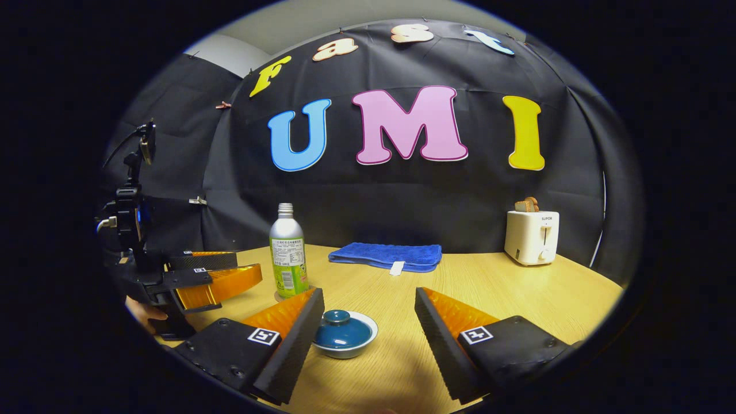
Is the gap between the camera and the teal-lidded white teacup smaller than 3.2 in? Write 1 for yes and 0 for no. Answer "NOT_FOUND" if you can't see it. 0
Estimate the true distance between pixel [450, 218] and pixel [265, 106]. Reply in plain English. approx 40.6 in
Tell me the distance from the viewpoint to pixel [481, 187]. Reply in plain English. It's roughly 19.8 in from the lens.
